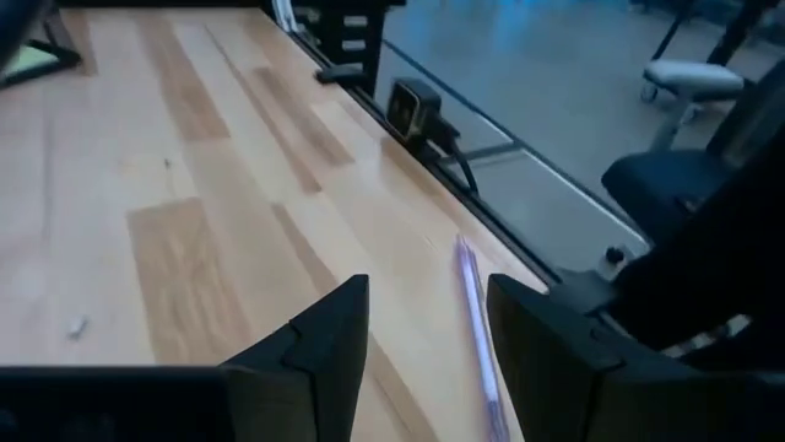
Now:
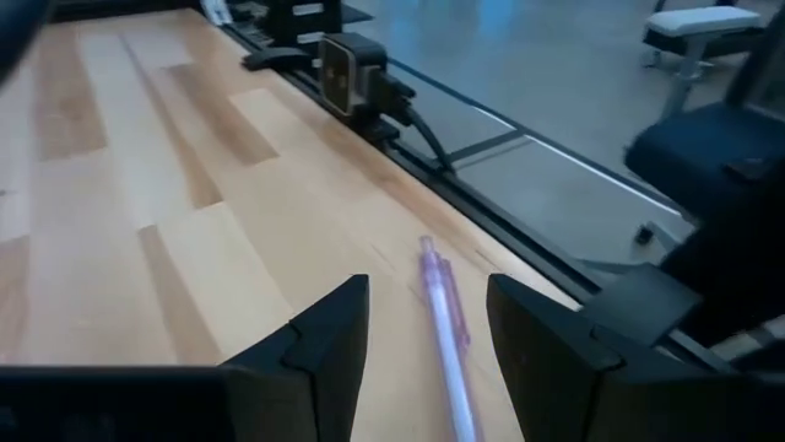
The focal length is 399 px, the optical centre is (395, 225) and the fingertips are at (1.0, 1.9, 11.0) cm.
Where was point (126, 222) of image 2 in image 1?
[261, 198]
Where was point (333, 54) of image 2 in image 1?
[401, 94]
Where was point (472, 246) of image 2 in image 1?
[488, 246]
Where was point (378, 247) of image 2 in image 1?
[429, 237]
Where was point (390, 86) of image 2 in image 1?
[443, 126]
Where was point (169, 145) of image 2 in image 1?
[274, 142]
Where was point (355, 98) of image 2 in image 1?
[413, 128]
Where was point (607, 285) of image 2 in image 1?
[564, 282]
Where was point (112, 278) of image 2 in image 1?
[263, 236]
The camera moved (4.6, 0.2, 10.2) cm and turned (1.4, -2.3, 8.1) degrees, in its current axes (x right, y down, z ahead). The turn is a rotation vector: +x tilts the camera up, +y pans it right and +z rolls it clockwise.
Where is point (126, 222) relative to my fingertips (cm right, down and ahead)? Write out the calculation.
Same point in image 1: (261, 198)
Lens distortion: small
Without the rotation = (261, 198) rotated by (-1.4, 2.3, -8.1) degrees = (277, 226)
Parallax in x = 277 - 126 = 151 px
Pixels from centre = 277 - 395 = -118 px
Depth = (focal length · move right - pixels from centre · move ahead) / parallax = (399 · 4.6 - (-118) · 10.2) / 151 = (1835.4 - (-1203.6)) / 151 = 3039 / 151 = 20.1 cm
Right of the camera ≈ -13.7 cm
Down from the camera ≈ -0.1 cm
From the fingertips = (right, down, depth) - fingertips = (-13.7, -0.1, 20.1) - (1.0, 1.9, 11.0) = (-14.7, -2.0, 9.1) cm
If I closed now, would that point be between the fingertips? no
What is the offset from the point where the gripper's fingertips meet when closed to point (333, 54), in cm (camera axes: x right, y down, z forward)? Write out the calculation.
Same point in image 1: (401, 94)
Lens distortion: small
Without the rotation = (401, 94) rotated by (-1.4, 2.3, -8.1) degrees = (399, 104)
Parallax in x = 399 - 333 = 66 px
Pixels from centre = 399 - 395 = 4 px
Depth = (focal length · move right - pixels from centre · move ahead) / parallax = (399 · 4.6 - 4 · 10.2) / 66 = (1835.4 - 40.8) / 66 = 1794.6 / 66 = 27.2 cm
Right of the camera = (x - centre x) · depth / focal length = (333 - 395) · 27.2 / 399 = -4.2 cm
Down from the camera = (y - centre y) · depth / focal length = (54 - 225) · 27.2 / 399 = -11.7 cm
From the fingertips = (right, down, depth) - fingertips = (-4.2, -11.7, 27.2) - (1.0, 1.9, 11.0) = (-5.2, -13.6, 16.2) cm
If I closed now, would that point be between the fingertips? no
